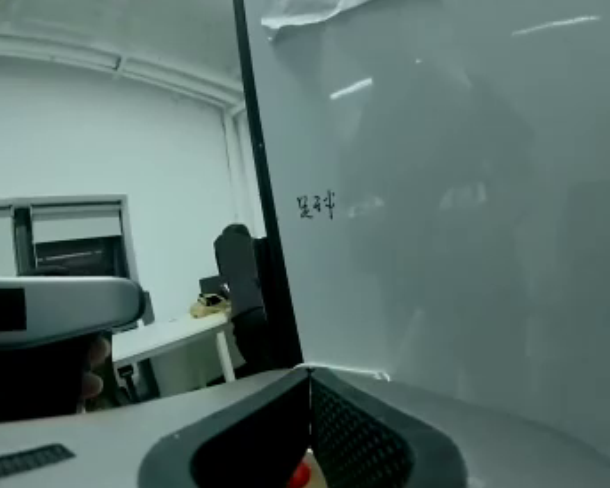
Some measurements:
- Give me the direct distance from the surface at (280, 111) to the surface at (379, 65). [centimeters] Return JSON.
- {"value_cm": 12.8}
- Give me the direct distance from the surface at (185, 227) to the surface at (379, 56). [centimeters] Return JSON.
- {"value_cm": 238.0}
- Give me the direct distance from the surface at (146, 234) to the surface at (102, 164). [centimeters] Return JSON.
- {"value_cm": 68.3}
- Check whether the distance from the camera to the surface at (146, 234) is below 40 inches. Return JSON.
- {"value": false}
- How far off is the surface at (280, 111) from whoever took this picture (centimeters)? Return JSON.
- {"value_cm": 30.5}
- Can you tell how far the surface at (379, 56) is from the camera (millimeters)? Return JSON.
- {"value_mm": 230}
